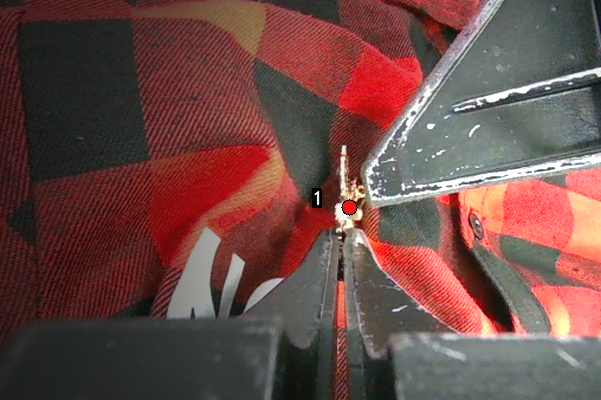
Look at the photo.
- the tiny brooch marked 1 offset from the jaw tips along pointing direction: 6 mm
